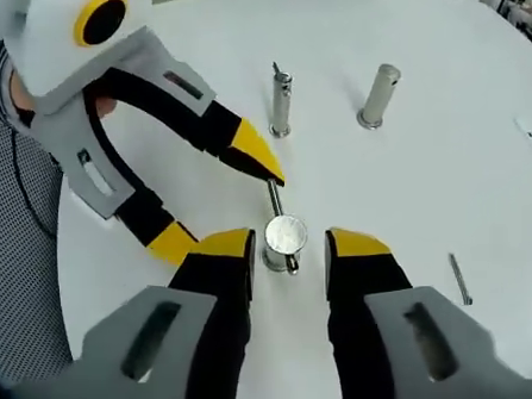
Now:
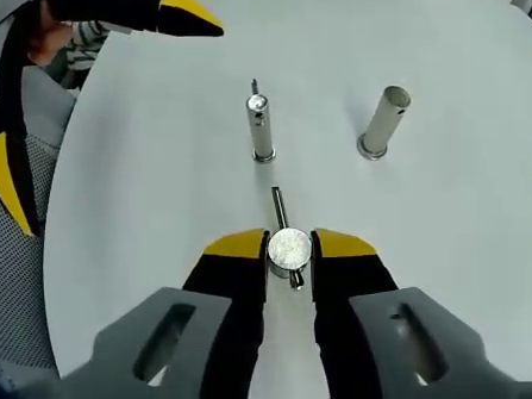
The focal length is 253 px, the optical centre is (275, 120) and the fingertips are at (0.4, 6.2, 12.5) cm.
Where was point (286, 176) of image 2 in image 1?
[298, 147]
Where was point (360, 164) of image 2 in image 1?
[360, 133]
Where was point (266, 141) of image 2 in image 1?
[283, 116]
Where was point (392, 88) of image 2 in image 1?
[385, 66]
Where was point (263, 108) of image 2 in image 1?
[288, 83]
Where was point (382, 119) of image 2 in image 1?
[379, 92]
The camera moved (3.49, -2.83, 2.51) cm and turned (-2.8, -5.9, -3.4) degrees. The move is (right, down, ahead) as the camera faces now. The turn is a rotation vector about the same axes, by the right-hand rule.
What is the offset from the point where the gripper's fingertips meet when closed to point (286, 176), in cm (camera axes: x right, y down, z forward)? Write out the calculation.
Same point in image 1: (298, 147)
Lens distortion: small
Without the rotation = (298, 147) rotated by (2.8, 5.9, 3.4) degrees = (323, 137)
Parallax in y = 137 - 176 = -39 px
Pixels from centre = 137 - 120 = 17 px
Depth = (focal length × move down - pixels from centre × move ahead) / parallax = (253 × (-2.83) - 17 × 2.51) / (-39) = (-715.99 - 42.67) / (-39) = -758.66 / (-39) = 19.5 cm
Right of the camera ≈ 0.8 cm
Down from the camera ≈ 4.5 cm
Offset = (right, down, depth) - fingertips = (0.8, 4.5, 19.5) - (0.4, 6.2, 12.5) = (0.4, -1.7, 7.0) cm
Between the fingers? no
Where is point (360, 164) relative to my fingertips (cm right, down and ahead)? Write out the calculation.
Same point in image 1: (360, 133)
Lens distortion: small
Without the rotation = (360, 133) rotated by (2.8, 5.9, 3.4) degrees = (389, 127)
Parallax in y = 127 - 164 = -37 px
Pixels from centre = 127 - 120 = 7 px
Depth = (focal length × move down - pixels from centre × move ahead) / parallax = (253 × (-2.83) - 7 × 2.51) / (-37) = (-715.99 - 17.57) / (-37) = -733.56 / (-37) = 19.8 cm
Right of the camera ≈ 7.0 cm
Down from the camera ≈ 3.7 cm
Offset = (right, down, depth) - fingertips = (7.0, 3.7, 19.8) - (0.4, 6.2, 12.5) = (6.6, -2.5, 7.3) cm
Between the fingers? no
